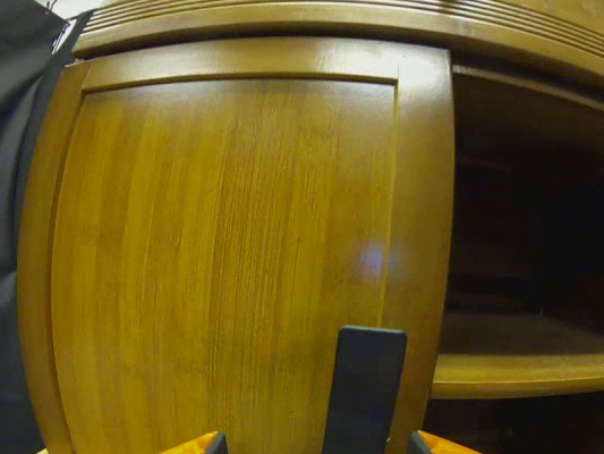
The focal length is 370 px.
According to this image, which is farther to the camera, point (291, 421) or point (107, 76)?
point (107, 76)

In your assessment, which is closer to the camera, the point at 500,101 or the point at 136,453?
the point at 136,453

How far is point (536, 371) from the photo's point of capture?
0.197 meters

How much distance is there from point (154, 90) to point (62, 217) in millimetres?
110

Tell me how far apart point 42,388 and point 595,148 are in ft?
1.728

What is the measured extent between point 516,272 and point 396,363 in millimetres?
452

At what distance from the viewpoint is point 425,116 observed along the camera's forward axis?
18.7 cm

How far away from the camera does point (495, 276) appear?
0.491 m

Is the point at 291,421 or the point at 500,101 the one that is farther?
the point at 500,101

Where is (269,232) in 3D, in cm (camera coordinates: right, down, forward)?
(-1.7, 0.3, 19.0)

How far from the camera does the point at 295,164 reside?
0.193 meters

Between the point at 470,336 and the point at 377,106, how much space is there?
0.903 ft

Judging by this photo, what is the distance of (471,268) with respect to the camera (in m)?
0.500

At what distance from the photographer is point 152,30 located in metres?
0.208

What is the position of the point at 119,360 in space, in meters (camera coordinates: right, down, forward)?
(-0.115, 0.090, 0.191)

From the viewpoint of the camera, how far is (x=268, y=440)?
17.9cm

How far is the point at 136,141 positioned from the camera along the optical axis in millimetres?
203

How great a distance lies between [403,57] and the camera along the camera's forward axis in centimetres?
19.1

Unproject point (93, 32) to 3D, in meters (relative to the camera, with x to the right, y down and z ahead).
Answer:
(-0.169, -0.182, 0.217)

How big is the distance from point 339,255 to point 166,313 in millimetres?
105

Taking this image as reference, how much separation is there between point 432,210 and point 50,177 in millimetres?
243
